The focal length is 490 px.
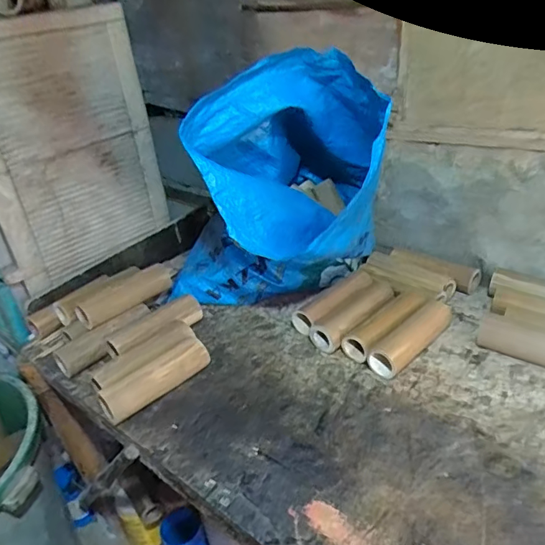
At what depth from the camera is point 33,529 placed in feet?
2.570

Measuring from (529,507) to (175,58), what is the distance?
1.330 metres

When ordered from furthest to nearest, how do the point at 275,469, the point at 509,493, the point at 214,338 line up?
the point at 214,338
the point at 275,469
the point at 509,493

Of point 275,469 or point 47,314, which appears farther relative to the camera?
point 47,314

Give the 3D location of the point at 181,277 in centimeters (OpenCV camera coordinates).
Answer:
(-19.2, 1.1, 102.8)

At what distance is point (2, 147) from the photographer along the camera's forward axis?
886mm

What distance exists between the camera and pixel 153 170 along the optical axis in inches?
44.85

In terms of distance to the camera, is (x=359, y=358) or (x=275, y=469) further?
(x=359, y=358)

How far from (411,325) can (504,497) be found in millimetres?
300

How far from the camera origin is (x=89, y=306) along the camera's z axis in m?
0.908

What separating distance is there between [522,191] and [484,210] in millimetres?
75

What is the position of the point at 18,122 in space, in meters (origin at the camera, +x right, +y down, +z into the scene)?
(-0.458, -0.271, 0.884)

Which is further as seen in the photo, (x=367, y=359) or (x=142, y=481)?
(x=142, y=481)

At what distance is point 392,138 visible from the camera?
1.045 meters

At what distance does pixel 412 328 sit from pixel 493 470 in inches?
10.04

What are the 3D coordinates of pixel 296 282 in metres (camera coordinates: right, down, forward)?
(0.048, 0.020, 0.989)

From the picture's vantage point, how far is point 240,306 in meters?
1.010

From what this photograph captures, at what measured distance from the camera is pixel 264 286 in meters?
0.975

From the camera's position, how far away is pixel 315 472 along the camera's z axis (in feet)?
2.084

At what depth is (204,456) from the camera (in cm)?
67.9

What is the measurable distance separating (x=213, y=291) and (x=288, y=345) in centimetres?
21.4

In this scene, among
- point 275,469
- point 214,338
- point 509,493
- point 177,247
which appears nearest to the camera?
point 509,493

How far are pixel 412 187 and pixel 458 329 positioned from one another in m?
0.328
